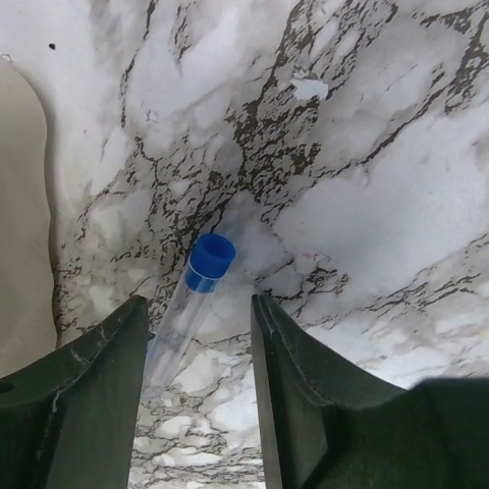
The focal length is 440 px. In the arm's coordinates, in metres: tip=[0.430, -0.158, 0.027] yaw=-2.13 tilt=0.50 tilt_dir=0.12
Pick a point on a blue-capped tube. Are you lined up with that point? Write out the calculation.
Blue-capped tube: pixel (214, 252)
Going straight down, the gripper lands at: (210, 292)
Gap right in the image ~ 0.004 m
Gap up in the image ~ 0.022 m
Image right, in the arm's axes = (cos(yaw), sin(yaw)) = (cos(-2.13), sin(-2.13)) = (-0.531, -0.848)
Image up, in the arm's axes = (-sin(yaw), cos(yaw)) = (0.848, -0.531)
Move = gap right * image right + gap up * image up = 0.004 * (-0.531, -0.848) + 0.022 * (0.848, -0.531) = (0.017, -0.015) m
Goal = tip + move = (0.430, -0.158) + (0.017, -0.015) = (0.447, -0.173) m
Distance to move = sqrt(0.017**2 + (-0.015)**2) = 0.023 m
Lined up (within 0.02 m)? 0.023 >= 0.02, so no
